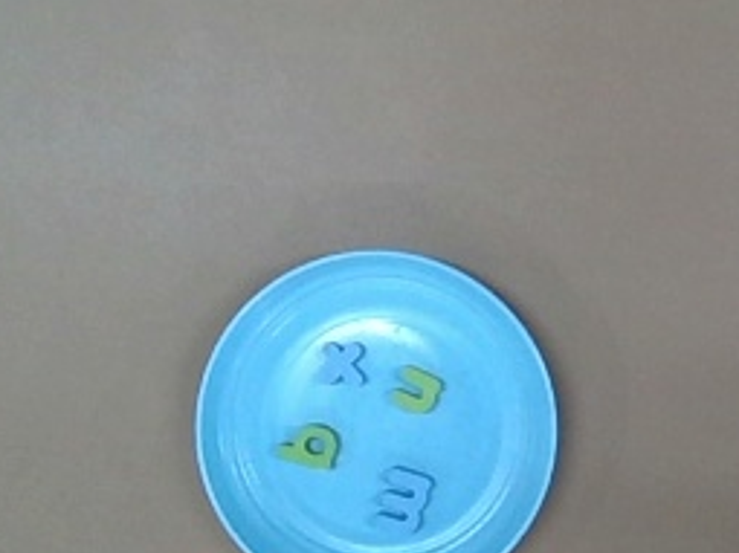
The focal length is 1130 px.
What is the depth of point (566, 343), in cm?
64.6
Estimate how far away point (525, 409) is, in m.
0.63
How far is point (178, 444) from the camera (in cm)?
64.4
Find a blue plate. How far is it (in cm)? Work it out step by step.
Location: (378, 398)
Edges: (198, 429), (554, 429)
Apparent size = 554 − 198 = 356 px
True size ≈ 19.8 cm
Distance from the camera = focal length × true size / apparent size = 1130 × 19.8 / 356 = 62.8 cm
